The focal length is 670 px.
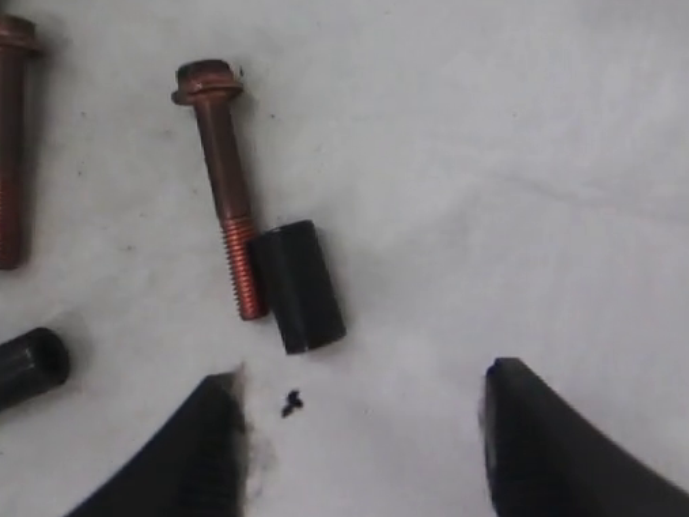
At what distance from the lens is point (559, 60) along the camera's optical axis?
0.530 feet

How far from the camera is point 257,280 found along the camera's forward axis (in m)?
0.170

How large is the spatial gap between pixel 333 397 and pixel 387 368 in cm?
1.6

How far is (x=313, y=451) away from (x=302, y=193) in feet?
0.220

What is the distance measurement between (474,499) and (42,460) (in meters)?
0.114

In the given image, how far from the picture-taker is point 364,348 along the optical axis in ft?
0.570

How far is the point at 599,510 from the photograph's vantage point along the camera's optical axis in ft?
0.246

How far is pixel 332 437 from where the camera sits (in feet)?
0.582

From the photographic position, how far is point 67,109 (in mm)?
174

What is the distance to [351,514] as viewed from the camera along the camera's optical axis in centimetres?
17.9

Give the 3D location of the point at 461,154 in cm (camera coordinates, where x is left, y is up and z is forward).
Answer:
(-2.9, 2.6, 16.6)

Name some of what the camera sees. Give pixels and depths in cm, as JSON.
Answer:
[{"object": "bolt", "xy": [220, 184], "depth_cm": 16.5}]

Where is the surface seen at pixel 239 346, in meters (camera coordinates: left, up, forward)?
(0.027, -0.023, 0.177)

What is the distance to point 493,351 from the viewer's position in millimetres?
171

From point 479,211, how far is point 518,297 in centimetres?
2.4
